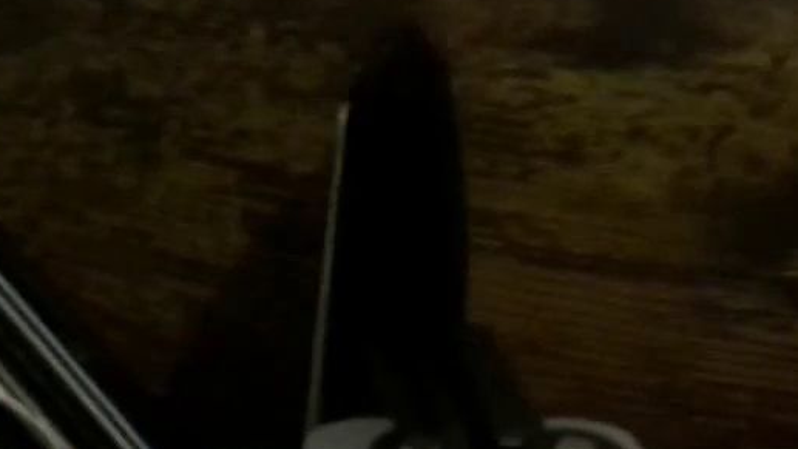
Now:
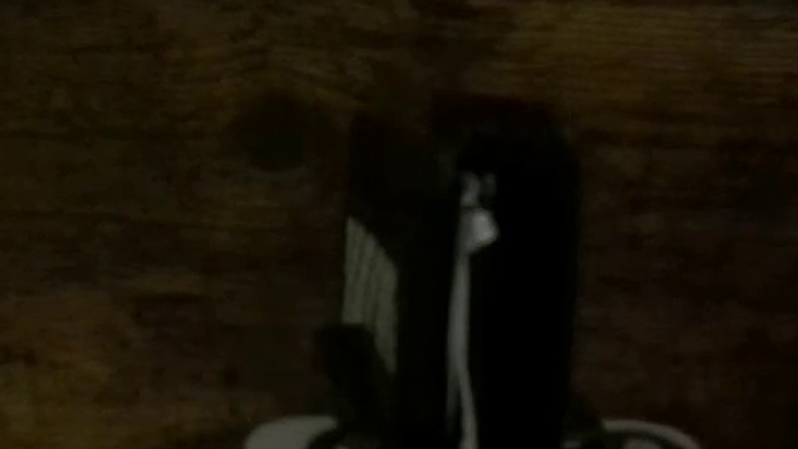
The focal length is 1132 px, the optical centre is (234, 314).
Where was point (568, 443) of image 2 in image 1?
on the gripper
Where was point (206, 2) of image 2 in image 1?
out of view
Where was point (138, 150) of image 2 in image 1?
out of view
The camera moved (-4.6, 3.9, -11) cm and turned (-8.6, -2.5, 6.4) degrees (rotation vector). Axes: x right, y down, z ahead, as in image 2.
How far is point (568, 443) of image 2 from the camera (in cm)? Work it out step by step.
In image 1: it moves with the camera, so can't triangulate
Depth by eye: about 13.0 cm
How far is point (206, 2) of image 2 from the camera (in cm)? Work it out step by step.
In image 1: out of view, so can't triangulate
Depth by eye: about 35.7 cm
